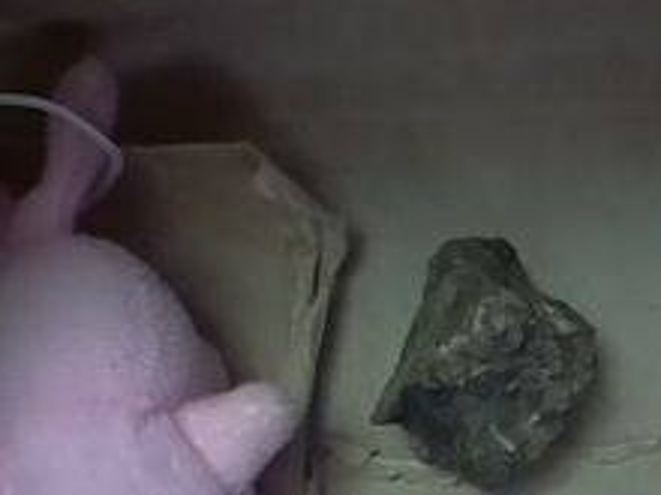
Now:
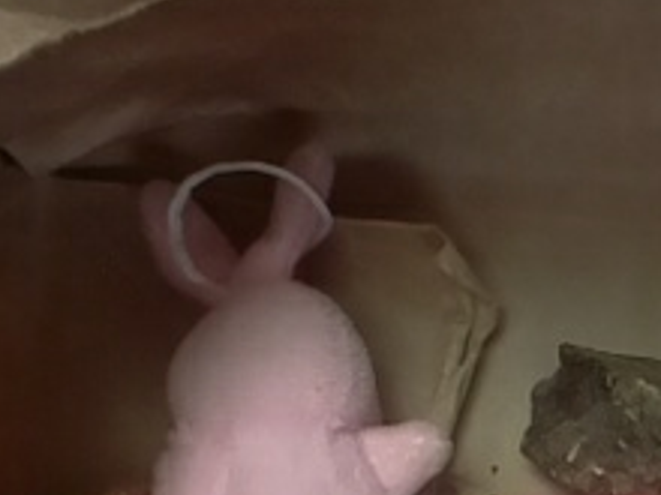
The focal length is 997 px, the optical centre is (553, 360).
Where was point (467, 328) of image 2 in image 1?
[313, 260]
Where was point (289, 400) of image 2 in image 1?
[77, 385]
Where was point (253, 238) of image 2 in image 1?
[30, 187]
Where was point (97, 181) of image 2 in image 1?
out of view
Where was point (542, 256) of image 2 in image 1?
[397, 162]
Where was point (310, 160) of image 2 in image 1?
[85, 81]
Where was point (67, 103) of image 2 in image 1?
out of view
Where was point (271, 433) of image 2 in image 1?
[61, 428]
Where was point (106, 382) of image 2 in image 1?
out of view
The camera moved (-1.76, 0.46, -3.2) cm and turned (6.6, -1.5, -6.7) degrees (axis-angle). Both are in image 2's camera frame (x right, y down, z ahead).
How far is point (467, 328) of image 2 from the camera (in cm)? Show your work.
Match in image 1: (313, 260)
Lens distortion: small
With the camera's turn undone = (313, 260) rotated by (-6.6, 1.5, 6.7) degrees = (348, 350)
Shift in x = 348 - 467 = -119 px
Pixels from centre = 348 - 553 = -205 px
Depth = (focal length × move right - pixels from centre × move ahead) / shift = (997 × (-1.76) - (-205) × (-3.2)) / (-119) = (-1754.72 - 656) / (-119) = -2410.72 / (-119) = 20.3 cm
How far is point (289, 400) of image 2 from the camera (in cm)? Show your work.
Match in image 1: (77, 385)
Lens distortion: too large to triangulate
Depth by eye ≈ 16.7 cm
